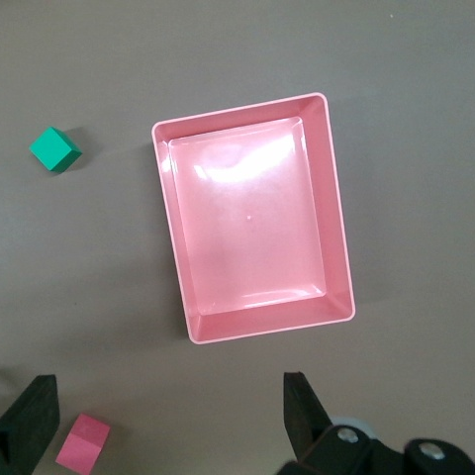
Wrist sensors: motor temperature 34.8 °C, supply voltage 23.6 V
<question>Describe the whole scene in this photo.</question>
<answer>An empty, shallow pink tray with rounded corners sits on a plain grey surface. A green block lies to its left, and a pink block lies near the bottom left. Black gripper fingers reach in from the bottom of the view.</answer>
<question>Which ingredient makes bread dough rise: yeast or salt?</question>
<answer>Yeast</answer>
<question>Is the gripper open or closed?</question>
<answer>It is open.</answer>
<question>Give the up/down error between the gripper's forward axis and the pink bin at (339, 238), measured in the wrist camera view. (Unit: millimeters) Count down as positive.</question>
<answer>-16</answer>
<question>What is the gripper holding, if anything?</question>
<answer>The gripper isn't holding anything.</answer>
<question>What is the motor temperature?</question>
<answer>34.8 °C</answer>
